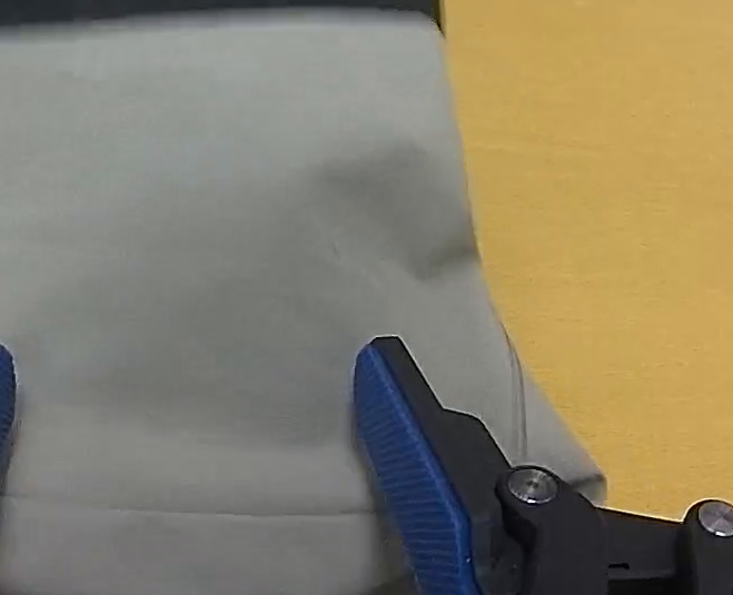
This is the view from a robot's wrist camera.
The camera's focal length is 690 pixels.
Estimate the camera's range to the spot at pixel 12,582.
I'd say 10.3 centimetres.
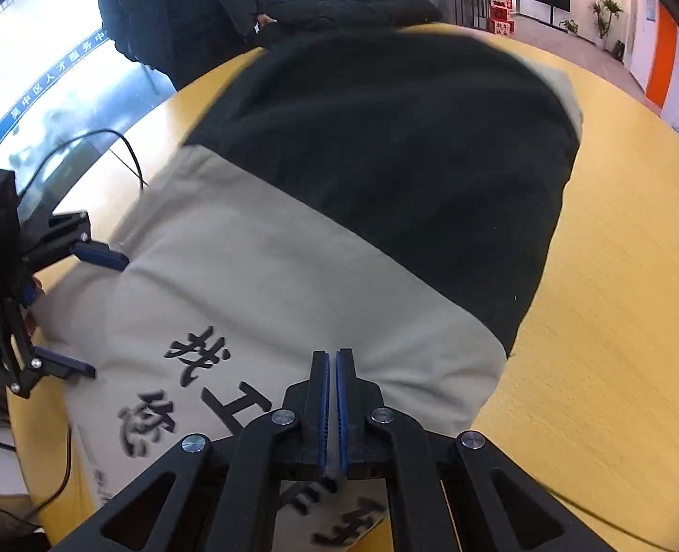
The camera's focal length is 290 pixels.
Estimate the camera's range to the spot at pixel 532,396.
I'd say 12.6 centimetres.
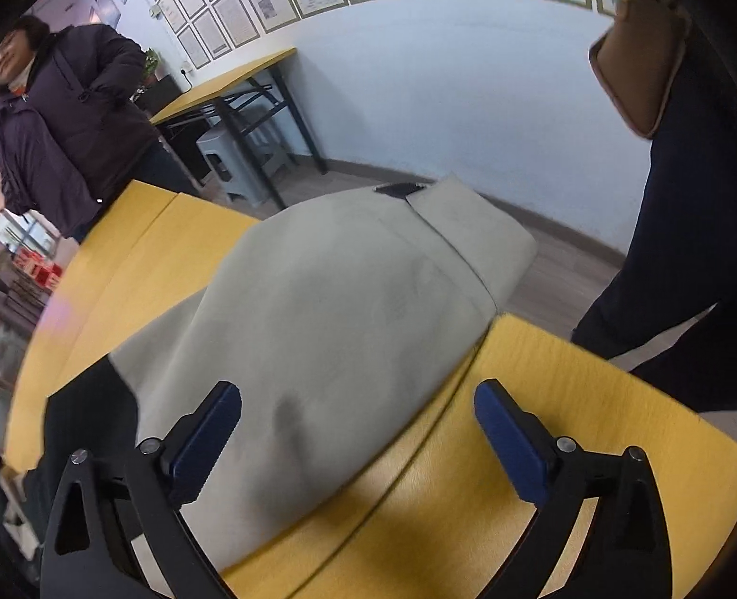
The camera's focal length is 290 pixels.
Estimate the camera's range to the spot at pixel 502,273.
I'd say 17.3 centimetres.
